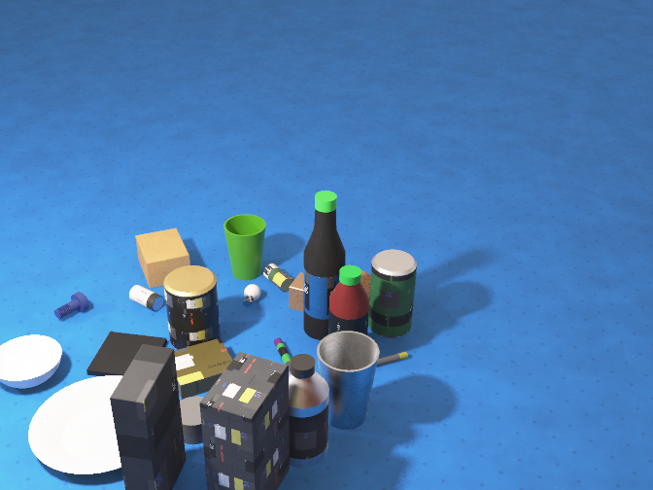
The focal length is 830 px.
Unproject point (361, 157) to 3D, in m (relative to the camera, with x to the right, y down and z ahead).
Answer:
(0.075, -0.183, 1.739)

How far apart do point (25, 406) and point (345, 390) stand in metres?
0.433

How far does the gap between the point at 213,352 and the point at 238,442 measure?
0.292m

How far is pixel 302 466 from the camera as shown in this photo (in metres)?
1.032

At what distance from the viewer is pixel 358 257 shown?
142.7cm

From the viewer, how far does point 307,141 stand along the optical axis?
5.903ft

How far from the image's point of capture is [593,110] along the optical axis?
197.0 cm

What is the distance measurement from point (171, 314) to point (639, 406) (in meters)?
0.664

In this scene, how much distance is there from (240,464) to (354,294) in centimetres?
30.7

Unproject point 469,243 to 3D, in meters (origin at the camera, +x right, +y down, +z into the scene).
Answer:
(0.255, -0.003, 1.469)

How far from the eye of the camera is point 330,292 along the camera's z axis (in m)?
1.192

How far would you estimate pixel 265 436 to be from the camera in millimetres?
919

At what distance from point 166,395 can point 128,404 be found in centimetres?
6.9

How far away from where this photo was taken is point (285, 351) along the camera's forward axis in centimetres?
119.8

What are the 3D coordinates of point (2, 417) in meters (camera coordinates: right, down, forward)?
(-0.425, 0.226, 1.099)

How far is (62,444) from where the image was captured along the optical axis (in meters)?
1.054

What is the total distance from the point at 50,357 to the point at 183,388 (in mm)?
209

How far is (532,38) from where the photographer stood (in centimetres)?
239.3
